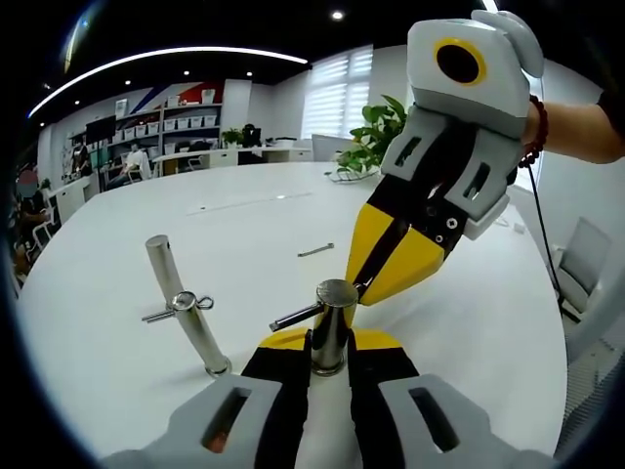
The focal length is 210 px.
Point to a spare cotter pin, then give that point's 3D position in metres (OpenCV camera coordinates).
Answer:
[316, 250], at (-0.010, 0.016, 0.251)

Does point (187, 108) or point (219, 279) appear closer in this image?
point (219, 279)

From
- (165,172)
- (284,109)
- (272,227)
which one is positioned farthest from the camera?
(284,109)

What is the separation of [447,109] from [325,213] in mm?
304

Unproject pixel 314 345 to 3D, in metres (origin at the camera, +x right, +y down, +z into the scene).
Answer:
(-0.006, 0.061, 0.105)

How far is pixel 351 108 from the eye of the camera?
2962 millimetres

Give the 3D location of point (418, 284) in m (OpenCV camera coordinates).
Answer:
(0.103, 0.052, 0.206)

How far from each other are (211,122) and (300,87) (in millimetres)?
2287

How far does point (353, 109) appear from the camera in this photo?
9.617 feet

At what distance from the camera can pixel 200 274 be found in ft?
0.60

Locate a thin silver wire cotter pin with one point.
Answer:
(292, 318)

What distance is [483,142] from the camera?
3.00 inches

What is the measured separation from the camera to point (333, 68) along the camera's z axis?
3009mm

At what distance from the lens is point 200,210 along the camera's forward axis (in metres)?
0.34

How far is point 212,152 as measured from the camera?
2.34 meters

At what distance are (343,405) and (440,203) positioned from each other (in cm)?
12.6

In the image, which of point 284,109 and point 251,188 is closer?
point 251,188

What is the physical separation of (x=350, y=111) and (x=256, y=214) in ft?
11.14

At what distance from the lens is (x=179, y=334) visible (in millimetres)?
115
